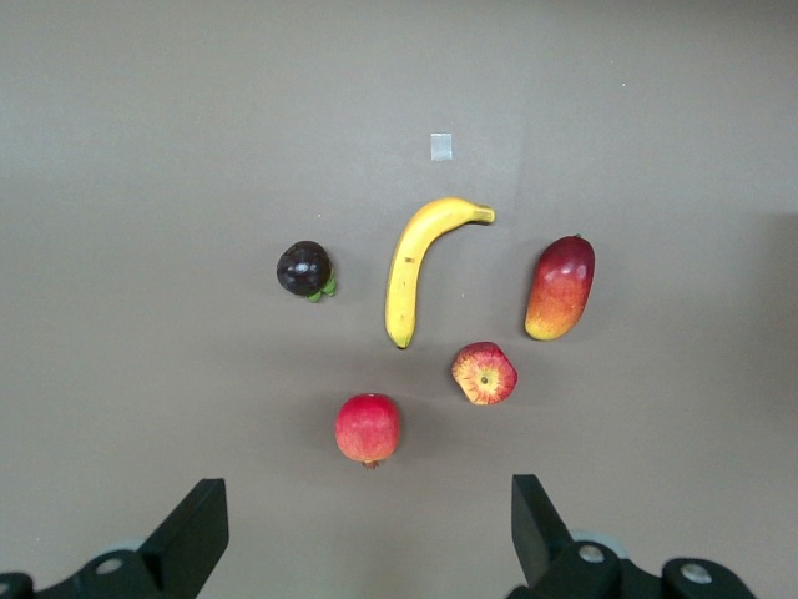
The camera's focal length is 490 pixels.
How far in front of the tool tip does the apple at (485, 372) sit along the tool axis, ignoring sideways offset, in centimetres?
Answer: 36.2
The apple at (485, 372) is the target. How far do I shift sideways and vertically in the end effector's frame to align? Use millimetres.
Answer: right by 100, down by 43
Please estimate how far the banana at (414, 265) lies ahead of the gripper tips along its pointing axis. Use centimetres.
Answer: 38.4
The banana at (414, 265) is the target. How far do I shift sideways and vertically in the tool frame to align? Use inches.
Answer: right by 0.9, up by 2.9
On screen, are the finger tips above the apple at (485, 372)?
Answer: no
